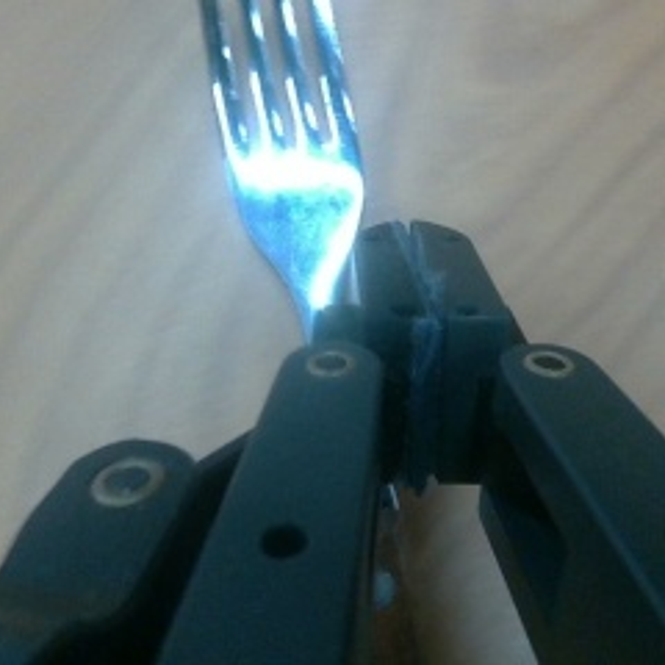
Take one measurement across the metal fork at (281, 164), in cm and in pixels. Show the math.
Real size ≈ 2.4 cm
Edges: (231, 174), (356, 150)
Apparent size = √((356 − 231)² + (174 − 150)²) = 127 px
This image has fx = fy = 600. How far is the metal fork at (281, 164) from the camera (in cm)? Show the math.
Depth = focal length × real size / apparent size = 600 × 2.4 / 127 = 11.3 cm
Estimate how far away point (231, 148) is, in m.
0.111
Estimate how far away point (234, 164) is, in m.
0.111
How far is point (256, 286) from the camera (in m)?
0.111
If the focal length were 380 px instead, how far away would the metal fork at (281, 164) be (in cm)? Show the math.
Depth = focal length × real size / apparent size = 380 × 2.4 / 127 = 7.2 cm
